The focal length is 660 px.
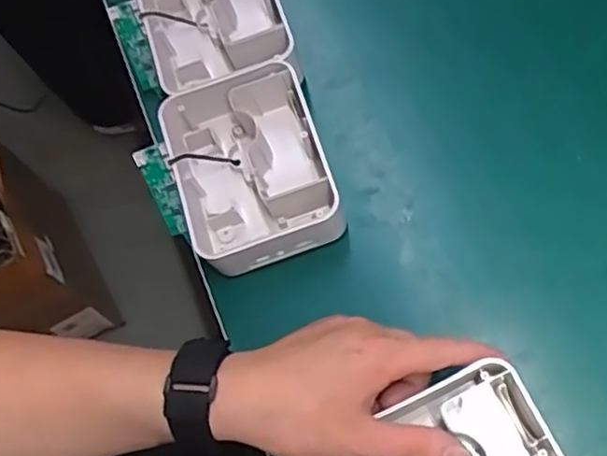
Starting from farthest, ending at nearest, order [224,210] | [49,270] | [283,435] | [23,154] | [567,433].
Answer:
[23,154] → [49,270] → [224,210] → [567,433] → [283,435]

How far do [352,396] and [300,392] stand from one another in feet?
0.089

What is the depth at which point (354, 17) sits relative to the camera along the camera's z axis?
51.6cm

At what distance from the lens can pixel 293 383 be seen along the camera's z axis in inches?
13.41

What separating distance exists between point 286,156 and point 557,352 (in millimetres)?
233

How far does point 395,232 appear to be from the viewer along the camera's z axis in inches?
17.70

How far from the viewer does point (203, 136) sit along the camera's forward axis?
0.488 meters

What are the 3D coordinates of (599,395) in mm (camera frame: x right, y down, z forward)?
(184, 103, 379)

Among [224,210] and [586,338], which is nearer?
[586,338]

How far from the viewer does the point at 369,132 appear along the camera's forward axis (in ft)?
1.590

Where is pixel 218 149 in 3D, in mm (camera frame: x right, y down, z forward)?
(-58, -55, 486)

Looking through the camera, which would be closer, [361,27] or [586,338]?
[586,338]

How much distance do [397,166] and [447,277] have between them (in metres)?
0.090

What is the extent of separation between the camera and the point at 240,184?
1.546 ft

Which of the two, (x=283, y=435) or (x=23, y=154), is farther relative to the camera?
(x=23, y=154)

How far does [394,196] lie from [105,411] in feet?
0.762

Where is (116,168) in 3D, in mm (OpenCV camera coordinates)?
(-355, -110, 1347)

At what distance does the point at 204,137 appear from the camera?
1.604 ft

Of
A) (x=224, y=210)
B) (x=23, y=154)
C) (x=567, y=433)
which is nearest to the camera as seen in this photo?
(x=567, y=433)

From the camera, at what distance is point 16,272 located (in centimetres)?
104.1

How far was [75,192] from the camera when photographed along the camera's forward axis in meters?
1.348

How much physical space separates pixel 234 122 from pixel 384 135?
0.112m

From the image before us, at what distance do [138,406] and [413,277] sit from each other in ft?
0.624
